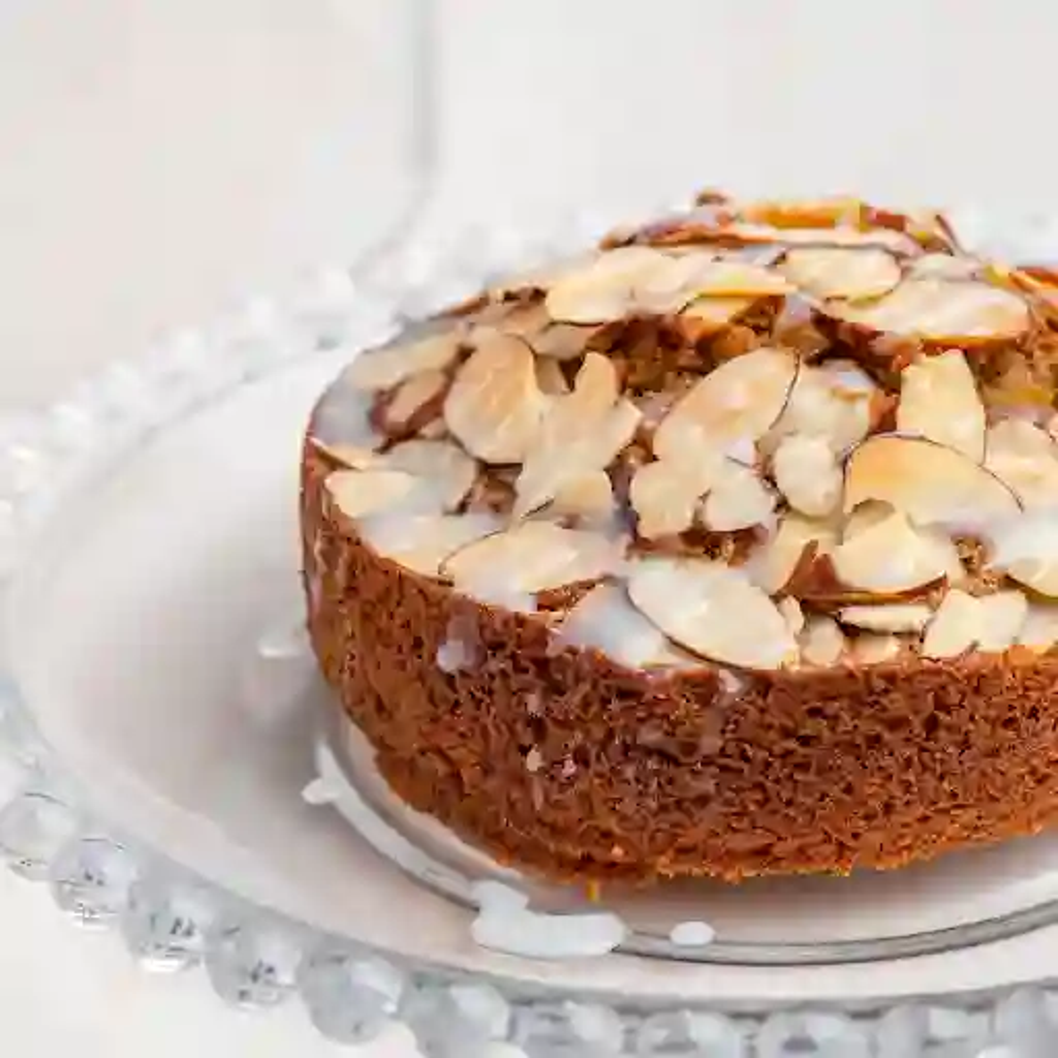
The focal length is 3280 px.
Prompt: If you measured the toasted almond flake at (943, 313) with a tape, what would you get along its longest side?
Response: Somewhere around 21 millimetres.

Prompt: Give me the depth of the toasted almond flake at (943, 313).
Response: Approximately 351 millimetres.

